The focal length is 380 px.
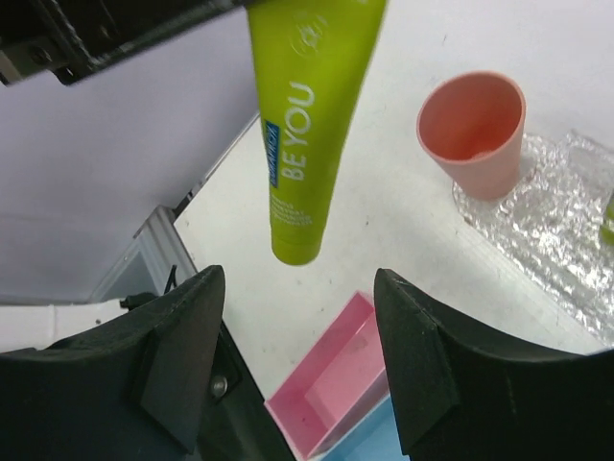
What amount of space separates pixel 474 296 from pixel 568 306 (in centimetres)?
8.4

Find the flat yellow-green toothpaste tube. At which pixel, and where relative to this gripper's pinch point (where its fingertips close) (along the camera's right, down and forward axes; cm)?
(302,125), offset (0.2, -5.8, -0.7)

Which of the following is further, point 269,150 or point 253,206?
point 253,206

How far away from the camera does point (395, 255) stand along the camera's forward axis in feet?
1.513

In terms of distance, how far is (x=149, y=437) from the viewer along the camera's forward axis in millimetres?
79

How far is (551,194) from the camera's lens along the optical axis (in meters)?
0.383

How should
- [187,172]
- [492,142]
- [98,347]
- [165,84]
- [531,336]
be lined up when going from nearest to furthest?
[98,347] < [531,336] < [492,142] < [165,84] < [187,172]

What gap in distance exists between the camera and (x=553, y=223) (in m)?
0.377

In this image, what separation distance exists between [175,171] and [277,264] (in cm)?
30.4

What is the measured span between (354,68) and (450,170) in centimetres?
24.1

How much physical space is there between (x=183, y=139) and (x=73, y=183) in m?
0.196

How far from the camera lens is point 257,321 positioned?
55.0 cm

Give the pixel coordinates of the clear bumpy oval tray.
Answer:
[566,210]

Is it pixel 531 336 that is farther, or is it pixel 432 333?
pixel 531 336

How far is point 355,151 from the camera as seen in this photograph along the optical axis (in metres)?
0.533

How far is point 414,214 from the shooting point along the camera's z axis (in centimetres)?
46.2

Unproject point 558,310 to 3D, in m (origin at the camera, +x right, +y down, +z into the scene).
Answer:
(0.243, 0.078, 0.357)

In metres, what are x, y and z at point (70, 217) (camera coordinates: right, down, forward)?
(-0.412, -0.021, 0.659)

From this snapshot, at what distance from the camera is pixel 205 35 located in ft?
1.897
